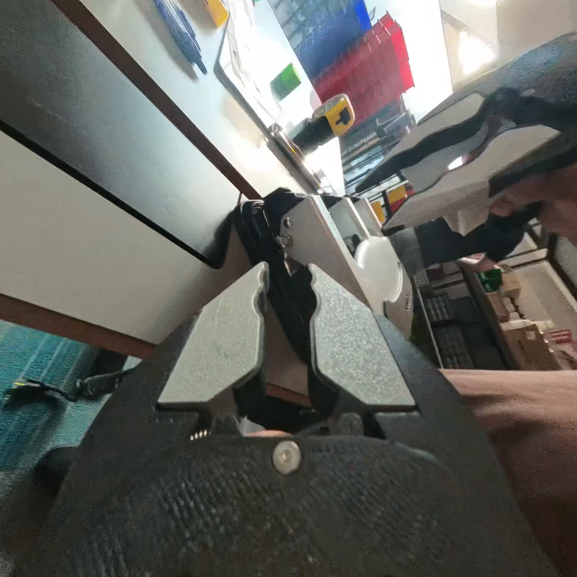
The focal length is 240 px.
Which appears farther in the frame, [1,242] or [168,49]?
[168,49]

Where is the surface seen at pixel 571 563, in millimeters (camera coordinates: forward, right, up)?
(147, 172, -167)

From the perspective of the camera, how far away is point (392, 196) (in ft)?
9.365

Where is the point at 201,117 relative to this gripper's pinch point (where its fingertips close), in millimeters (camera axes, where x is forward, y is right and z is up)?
(59, -75, 134)

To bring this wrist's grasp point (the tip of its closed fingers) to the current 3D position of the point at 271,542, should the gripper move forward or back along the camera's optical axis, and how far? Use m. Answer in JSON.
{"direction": "back", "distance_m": 0.113}

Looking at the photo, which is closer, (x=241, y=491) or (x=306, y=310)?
(x=241, y=491)

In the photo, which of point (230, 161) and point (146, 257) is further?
point (230, 161)

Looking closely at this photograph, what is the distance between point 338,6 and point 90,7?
3548mm

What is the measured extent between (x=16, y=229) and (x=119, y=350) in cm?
6.9

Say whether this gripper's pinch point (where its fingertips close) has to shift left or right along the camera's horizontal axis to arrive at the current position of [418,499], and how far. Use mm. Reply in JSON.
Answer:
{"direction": "right", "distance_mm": 24}

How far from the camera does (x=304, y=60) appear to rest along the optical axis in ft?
9.205

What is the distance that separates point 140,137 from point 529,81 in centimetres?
24.9

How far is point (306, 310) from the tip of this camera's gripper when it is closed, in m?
0.071

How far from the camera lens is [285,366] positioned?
203 millimetres

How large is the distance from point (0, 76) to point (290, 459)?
0.613ft

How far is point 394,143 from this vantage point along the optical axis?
2.907m

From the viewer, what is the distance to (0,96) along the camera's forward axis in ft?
0.338

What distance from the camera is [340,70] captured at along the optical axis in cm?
259.6

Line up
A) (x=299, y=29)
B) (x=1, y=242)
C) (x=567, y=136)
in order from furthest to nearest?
(x=299, y=29) → (x=567, y=136) → (x=1, y=242)

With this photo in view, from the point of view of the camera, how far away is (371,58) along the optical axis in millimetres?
2420

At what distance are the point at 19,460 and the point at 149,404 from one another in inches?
33.85

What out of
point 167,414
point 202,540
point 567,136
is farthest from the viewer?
point 567,136

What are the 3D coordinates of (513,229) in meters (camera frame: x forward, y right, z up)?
(0.220, 0.205, 0.054)

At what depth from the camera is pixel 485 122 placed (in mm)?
179

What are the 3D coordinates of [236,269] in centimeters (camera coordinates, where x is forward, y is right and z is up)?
(19.1, -4.1, 1.5)

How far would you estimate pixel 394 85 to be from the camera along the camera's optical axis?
2.633 m

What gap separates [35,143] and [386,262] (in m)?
0.289
